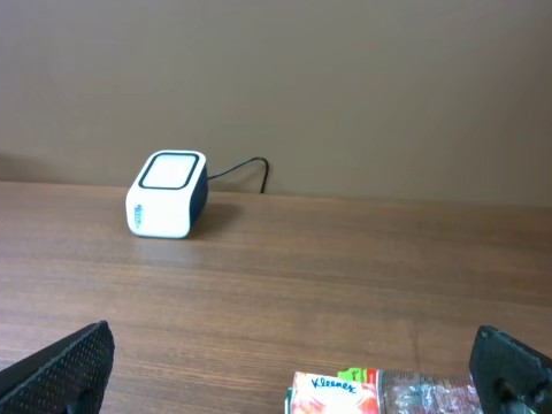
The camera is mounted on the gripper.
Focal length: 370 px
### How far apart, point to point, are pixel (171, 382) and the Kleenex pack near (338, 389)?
about 0.147 meters

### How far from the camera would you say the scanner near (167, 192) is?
about 0.506 meters

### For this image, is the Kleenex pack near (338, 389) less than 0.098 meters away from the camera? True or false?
false

